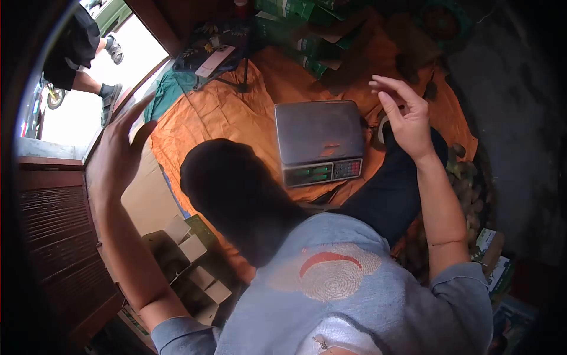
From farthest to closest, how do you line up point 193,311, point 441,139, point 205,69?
point 193,311
point 205,69
point 441,139

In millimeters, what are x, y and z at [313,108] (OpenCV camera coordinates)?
(62, -255, 653)

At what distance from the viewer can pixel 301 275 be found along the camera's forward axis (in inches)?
9.21

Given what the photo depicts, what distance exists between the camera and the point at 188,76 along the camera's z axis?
2.198 ft

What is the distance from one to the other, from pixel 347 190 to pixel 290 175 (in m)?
0.269

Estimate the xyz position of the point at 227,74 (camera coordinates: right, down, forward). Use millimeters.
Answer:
(-315, -465, 695)

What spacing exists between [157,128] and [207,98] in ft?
0.950

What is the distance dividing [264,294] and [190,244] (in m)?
0.356

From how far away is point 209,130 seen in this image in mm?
699

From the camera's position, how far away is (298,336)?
15.5 cm

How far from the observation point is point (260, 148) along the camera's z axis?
724mm

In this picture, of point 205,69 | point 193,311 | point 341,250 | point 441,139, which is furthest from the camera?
point 193,311

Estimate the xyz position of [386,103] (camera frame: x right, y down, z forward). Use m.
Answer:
(0.125, -0.103, 0.218)

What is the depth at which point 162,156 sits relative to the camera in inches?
26.05

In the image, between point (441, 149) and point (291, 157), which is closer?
point (441, 149)

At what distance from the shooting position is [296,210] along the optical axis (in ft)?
1.659

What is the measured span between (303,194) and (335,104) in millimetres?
376

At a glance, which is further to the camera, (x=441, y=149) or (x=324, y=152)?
(x=324, y=152)

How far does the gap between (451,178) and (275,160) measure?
36.91 inches

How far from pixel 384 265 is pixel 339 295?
3.07 inches

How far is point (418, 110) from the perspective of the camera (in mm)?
182

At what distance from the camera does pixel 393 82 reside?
0.637ft
